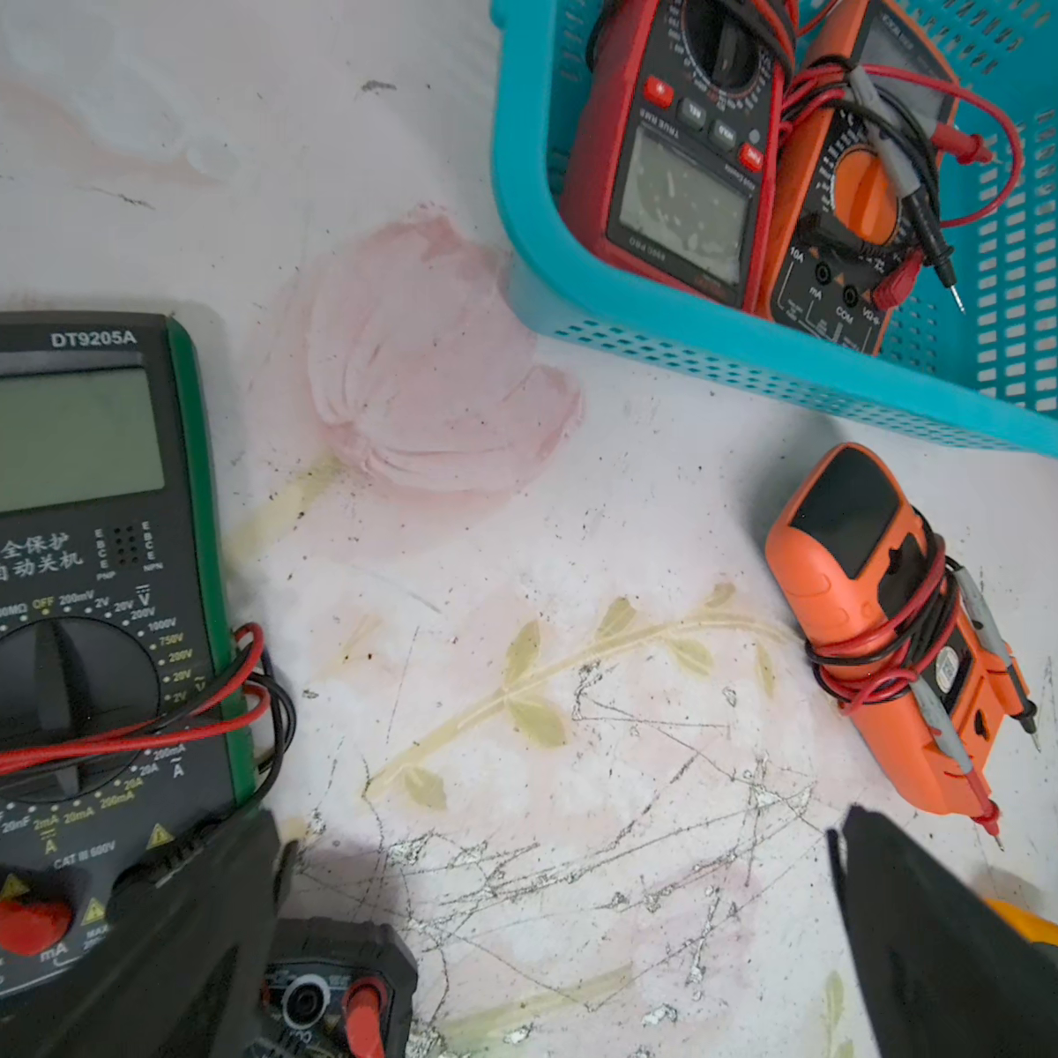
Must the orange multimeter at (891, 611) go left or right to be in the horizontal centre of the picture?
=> left
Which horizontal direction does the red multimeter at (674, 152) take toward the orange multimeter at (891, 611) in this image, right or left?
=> right
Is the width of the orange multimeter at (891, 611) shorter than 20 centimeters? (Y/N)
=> Y
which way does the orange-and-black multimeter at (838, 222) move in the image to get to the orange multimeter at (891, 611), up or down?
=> down
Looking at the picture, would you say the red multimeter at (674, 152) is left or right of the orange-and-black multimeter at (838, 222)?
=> left
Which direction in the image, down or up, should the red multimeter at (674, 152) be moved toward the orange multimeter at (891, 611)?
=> down
